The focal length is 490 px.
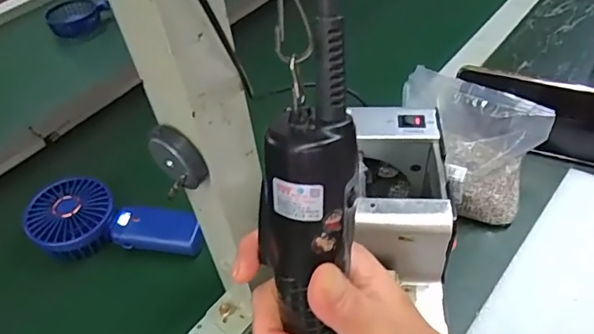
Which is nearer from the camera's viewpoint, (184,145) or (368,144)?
(184,145)

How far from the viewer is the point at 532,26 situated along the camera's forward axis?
0.70m

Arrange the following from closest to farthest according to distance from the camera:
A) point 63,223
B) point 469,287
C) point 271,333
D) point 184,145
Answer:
point 271,333 → point 184,145 → point 469,287 → point 63,223

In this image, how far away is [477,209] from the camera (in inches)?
18.80

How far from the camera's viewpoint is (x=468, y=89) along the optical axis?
0.46 metres

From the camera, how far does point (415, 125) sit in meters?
0.38

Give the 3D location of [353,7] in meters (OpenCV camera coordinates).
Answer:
(0.160, -0.448, 1.383)

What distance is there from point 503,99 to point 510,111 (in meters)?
0.01

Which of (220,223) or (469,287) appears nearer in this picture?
(220,223)

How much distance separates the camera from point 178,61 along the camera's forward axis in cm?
24.7

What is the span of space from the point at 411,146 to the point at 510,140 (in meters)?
0.13

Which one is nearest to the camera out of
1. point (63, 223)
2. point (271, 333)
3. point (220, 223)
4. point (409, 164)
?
point (271, 333)

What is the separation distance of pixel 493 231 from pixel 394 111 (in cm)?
18.3

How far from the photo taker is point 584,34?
2.272ft

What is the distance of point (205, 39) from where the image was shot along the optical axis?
0.829 feet

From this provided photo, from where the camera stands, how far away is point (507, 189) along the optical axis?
475 mm

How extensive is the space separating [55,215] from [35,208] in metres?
0.02

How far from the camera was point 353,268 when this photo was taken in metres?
0.26

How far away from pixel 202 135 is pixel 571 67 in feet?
1.83

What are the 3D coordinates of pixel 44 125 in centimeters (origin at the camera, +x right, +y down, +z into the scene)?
(-33.2, -5.4, 64.7)

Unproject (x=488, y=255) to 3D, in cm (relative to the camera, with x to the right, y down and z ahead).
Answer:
(18.3, 8.5, 47.0)

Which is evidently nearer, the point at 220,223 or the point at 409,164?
the point at 220,223
